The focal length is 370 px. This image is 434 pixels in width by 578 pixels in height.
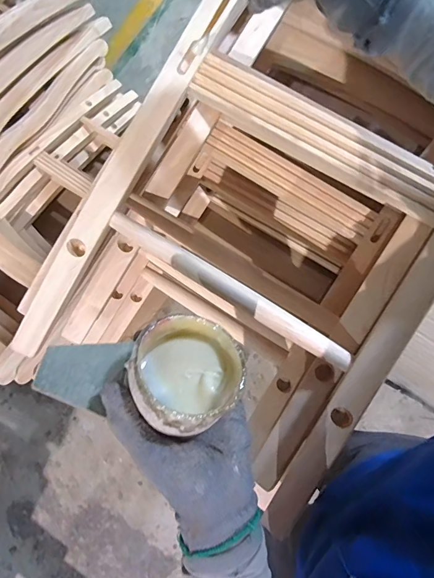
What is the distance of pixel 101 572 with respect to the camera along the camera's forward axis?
1210 mm

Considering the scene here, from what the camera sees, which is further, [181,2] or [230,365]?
[181,2]

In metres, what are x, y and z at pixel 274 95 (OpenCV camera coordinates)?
(0.061, -0.208, 0.402)

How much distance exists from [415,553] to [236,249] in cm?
51.1

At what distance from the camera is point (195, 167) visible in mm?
571

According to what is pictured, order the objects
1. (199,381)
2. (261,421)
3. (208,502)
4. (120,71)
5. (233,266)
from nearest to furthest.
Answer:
(208,502), (199,381), (233,266), (261,421), (120,71)

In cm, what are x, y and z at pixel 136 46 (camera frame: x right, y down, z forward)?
(-36.9, -112.1, 172.8)

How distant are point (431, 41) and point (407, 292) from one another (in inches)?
7.97

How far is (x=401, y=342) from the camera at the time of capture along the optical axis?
345 millimetres

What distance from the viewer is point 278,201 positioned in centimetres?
55.0

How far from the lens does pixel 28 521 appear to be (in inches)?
48.94

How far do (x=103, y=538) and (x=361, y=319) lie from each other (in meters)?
1.27

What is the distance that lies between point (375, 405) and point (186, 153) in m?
1.17

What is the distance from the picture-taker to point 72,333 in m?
0.52

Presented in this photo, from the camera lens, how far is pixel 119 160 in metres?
0.40

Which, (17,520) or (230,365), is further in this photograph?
(17,520)

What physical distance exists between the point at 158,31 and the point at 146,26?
2.41 inches

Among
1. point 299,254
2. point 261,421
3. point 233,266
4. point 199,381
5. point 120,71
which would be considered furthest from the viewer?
point 120,71

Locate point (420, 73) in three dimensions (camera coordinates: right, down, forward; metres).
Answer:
(0.152, -0.162, 0.280)

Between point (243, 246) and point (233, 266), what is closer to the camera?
point (233, 266)

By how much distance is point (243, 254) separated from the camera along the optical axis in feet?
2.23

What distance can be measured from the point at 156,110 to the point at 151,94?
0.02m

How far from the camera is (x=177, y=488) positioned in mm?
253
